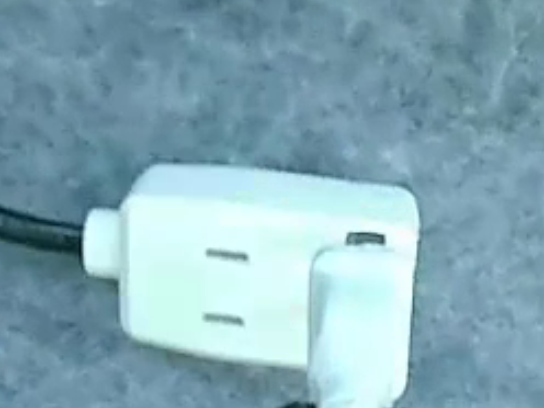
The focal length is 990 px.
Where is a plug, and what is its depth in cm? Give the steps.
Pixel: (207, 248)
Opposite edges: (236, 360), (258, 170)
Apparent size = √((258 - 236)² + (360 - 170)²) = 191 px
True size ≈ 3.3 cm
Depth = focal length · true size / apparent size = 990 · 3.3 / 191 = 17.1 cm
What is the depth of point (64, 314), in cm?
19.0
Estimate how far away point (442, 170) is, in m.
0.174
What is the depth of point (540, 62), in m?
0.165
